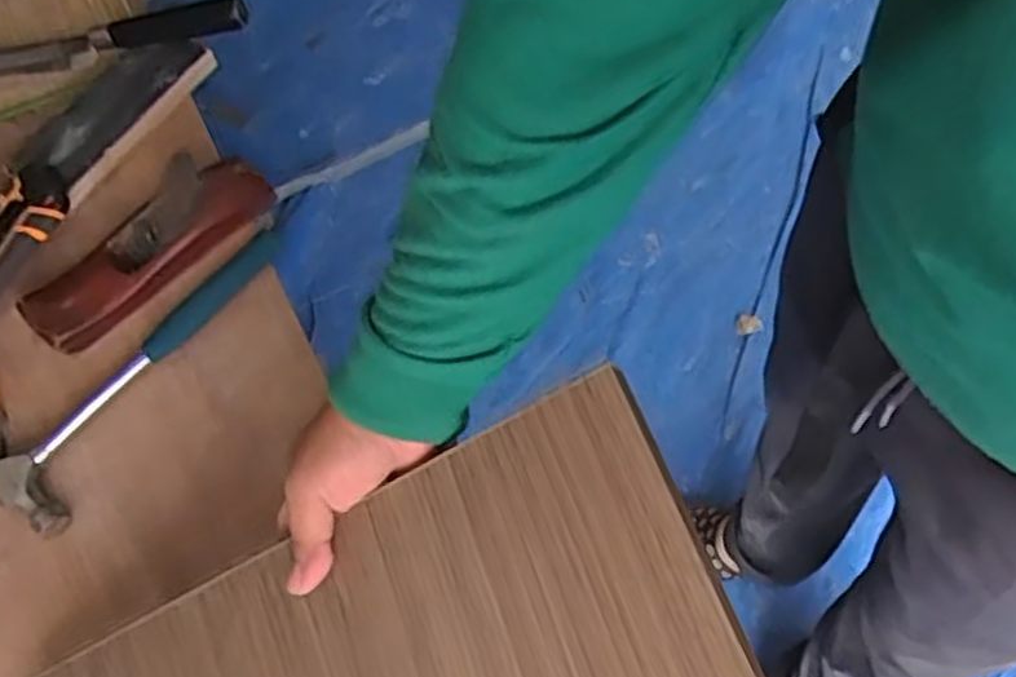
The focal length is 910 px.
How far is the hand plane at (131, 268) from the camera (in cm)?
66.7
